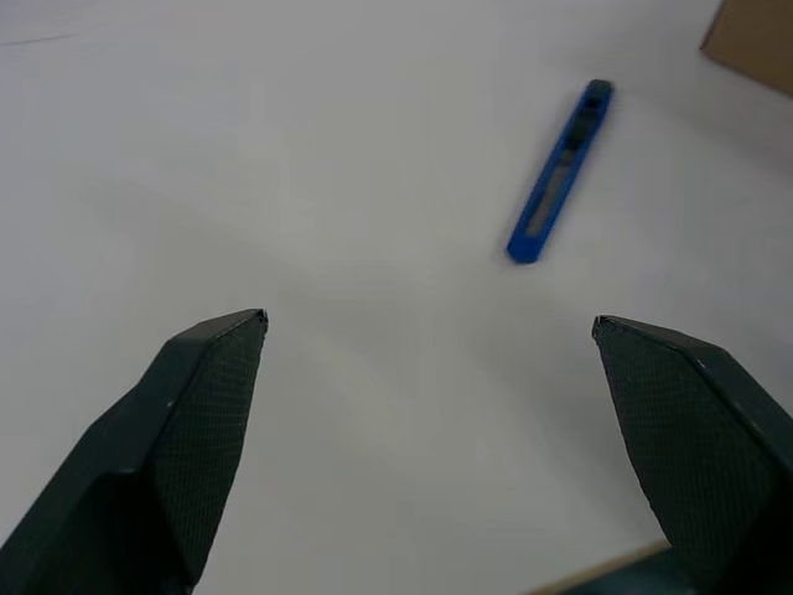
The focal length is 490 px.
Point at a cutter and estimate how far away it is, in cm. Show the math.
Position in the image: (560, 175)
Edges: (544, 163), (575, 178)
Apparent size = √((575 − 544)² + (178 − 163)²) = 34 px
True size ≈ 1.5 cm
Distance from the camera = focal length × true size / apparent size = 490 × 1.5 / 34 = 21.6 cm
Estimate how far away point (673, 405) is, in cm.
7.4
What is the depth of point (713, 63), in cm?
27.3
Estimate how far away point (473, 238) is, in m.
0.22
